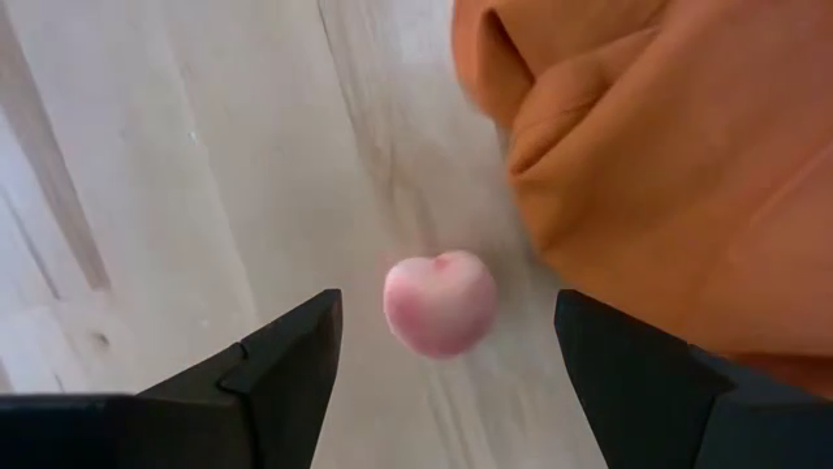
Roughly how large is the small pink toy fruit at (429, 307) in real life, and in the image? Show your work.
Actual size ≈ 3.3 cm
Endpoints: (385, 315), (497, 297)
Apparent size = √((497 - 385)² + (315 - 297)²) = 113 px
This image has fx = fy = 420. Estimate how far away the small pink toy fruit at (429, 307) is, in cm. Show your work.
Depth = focal length · actual size / apparent size = 420 · 3.3 / 113 = 12.3 cm
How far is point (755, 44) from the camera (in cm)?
11.8
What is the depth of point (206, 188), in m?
0.135
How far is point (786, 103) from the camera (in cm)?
12.3
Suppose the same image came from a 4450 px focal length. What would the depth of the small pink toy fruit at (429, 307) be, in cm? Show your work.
Depth = focal length · actual size / apparent size = 4450 · 3.3 / 113 = 130.0 cm
